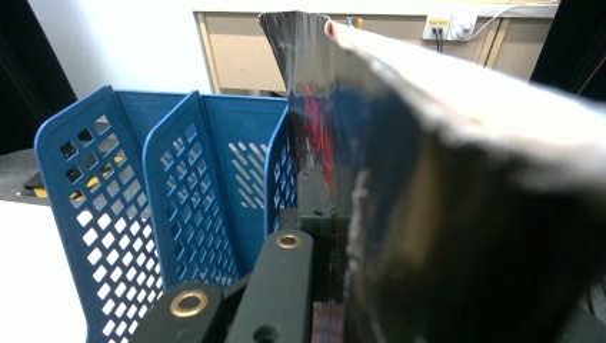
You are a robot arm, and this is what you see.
The 3D distance between the spot at (x=576, y=92) and the spot at (x=123, y=313) comes to 119 cm.
Relative to the camera, the spot at (x=576, y=92) sits at a depth of 89 cm.
Measured in 3D, the distance from the spot at (x=129, y=173) to the spot at (x=65, y=180) is 8 cm.
The camera's distance to the spot at (x=123, y=313) comes out to 31 cm.
